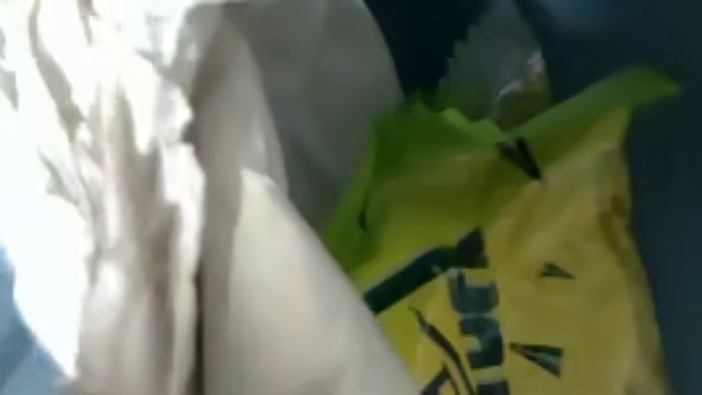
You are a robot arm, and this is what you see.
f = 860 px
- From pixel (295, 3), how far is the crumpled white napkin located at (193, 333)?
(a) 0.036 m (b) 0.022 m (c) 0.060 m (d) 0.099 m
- a
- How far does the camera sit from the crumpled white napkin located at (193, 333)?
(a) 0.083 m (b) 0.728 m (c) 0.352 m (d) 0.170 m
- a
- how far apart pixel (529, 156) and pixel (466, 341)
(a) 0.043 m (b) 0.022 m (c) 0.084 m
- b
